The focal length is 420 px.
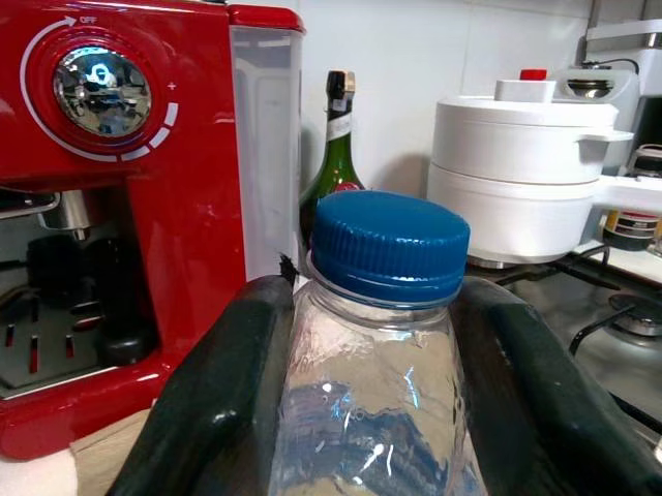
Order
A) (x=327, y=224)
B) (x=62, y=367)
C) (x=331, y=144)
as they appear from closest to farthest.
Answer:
(x=327, y=224) → (x=62, y=367) → (x=331, y=144)

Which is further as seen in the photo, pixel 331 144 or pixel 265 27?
pixel 331 144

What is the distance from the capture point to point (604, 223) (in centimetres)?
60.6

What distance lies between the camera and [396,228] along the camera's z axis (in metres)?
0.074

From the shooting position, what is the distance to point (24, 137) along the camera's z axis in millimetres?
198

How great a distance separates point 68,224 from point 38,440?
0.138m

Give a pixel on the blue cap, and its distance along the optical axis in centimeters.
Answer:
[388, 247], 7.0 centimeters

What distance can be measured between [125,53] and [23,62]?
4.3cm

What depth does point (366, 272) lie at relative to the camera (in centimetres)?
7.3

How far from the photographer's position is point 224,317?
0.246 feet

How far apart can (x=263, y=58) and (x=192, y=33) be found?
4.9 centimetres

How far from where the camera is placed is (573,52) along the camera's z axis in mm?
749

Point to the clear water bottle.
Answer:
(378,342)

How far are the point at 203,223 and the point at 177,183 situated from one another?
30 millimetres

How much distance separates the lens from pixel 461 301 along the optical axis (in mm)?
83

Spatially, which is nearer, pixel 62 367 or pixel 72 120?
pixel 72 120

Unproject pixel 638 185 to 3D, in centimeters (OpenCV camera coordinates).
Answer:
(31.6, -6.4, 43.6)

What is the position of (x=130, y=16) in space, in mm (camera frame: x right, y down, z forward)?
(-100, -114, 206)

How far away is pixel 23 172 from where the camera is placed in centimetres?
20.2
